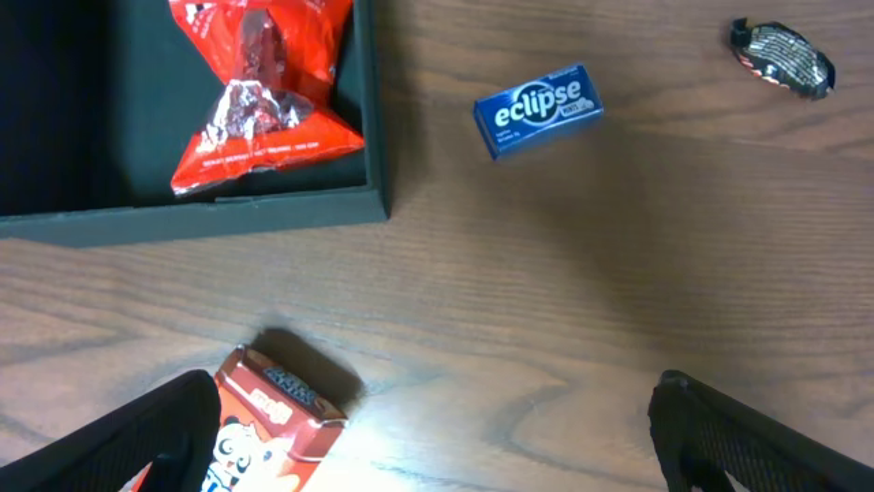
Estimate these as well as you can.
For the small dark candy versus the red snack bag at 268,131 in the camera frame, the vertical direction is up.
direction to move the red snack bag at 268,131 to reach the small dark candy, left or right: right
